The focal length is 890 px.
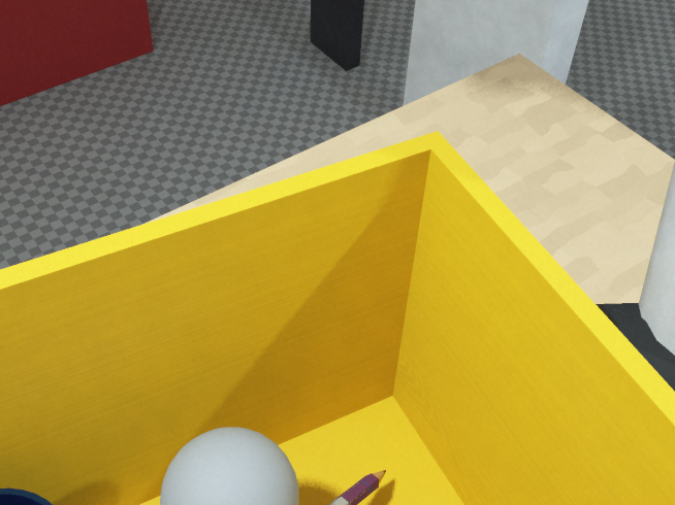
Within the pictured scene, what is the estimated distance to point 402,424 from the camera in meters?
0.58

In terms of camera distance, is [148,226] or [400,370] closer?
[148,226]

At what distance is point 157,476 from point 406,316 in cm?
17.4

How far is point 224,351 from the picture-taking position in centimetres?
46.9

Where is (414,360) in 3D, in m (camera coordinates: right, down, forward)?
(0.047, 0.065, 0.541)

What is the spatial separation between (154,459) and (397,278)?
0.567ft

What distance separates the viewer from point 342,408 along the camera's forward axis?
1.880 ft

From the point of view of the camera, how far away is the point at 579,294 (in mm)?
375

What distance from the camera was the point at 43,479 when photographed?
1.543 ft

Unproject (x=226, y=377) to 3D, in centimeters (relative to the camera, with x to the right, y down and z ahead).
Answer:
(-6.1, 6.8, 48.6)

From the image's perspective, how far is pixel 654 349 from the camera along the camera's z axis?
0.43 m

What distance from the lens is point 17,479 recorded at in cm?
45.9

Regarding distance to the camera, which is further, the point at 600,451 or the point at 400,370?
the point at 400,370

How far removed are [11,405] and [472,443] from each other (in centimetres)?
24.7

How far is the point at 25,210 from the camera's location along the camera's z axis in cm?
198.7

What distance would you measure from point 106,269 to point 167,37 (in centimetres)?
219.7

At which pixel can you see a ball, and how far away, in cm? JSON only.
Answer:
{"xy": [229, 491], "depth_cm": 40.2}

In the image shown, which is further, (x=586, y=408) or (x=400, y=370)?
(x=400, y=370)
